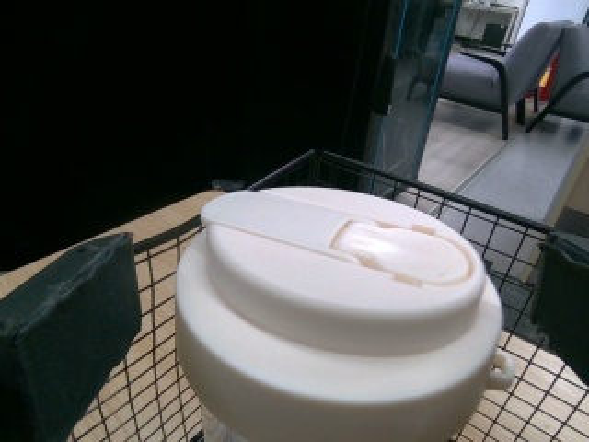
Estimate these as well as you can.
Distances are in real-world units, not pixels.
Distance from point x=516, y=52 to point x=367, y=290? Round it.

3.41 meters.

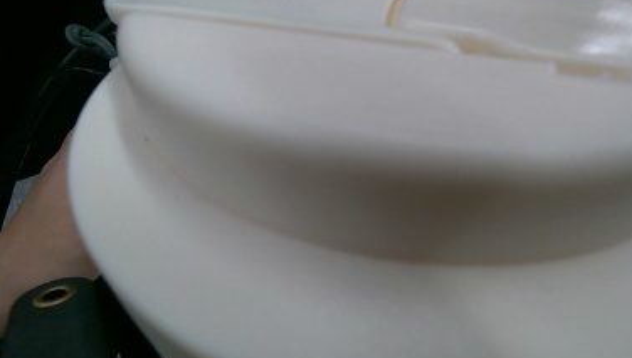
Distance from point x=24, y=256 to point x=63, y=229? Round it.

0.02 meters.

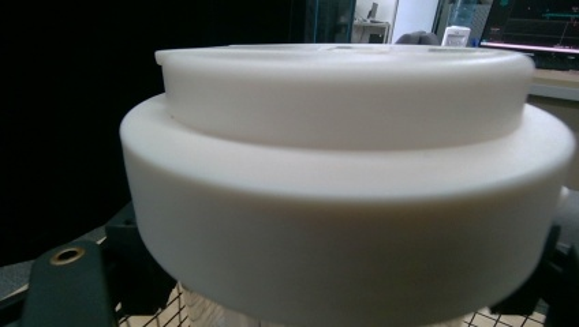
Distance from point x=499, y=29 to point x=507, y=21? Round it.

0.04 meters.

